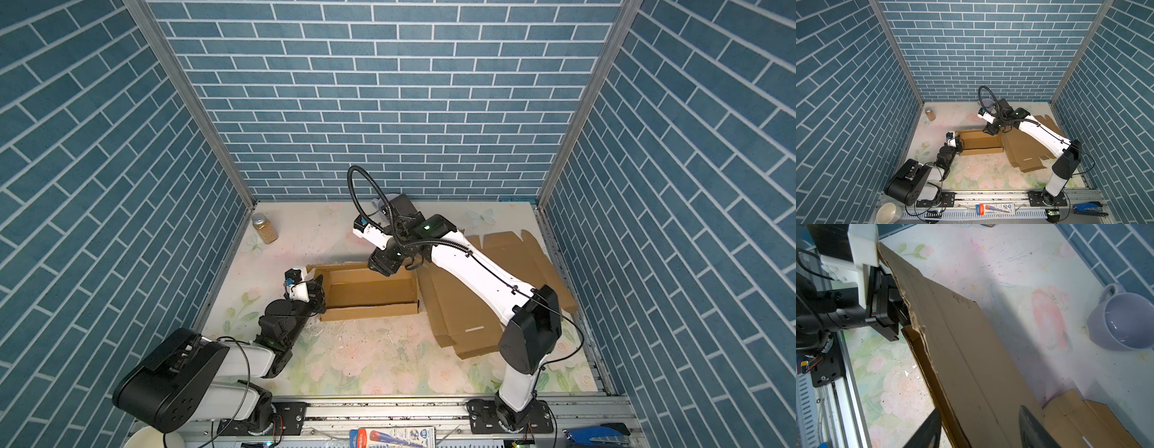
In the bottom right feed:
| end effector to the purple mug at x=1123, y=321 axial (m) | 0.233 |
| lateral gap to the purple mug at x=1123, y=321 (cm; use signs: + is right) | 36.2 |
